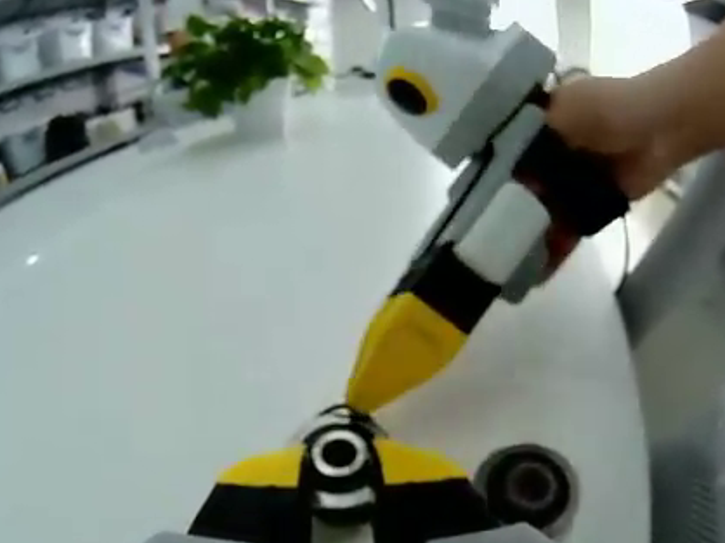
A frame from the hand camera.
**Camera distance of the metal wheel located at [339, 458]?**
0.119 m

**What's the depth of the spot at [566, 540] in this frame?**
0.095 m

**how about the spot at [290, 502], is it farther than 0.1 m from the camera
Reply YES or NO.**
NO

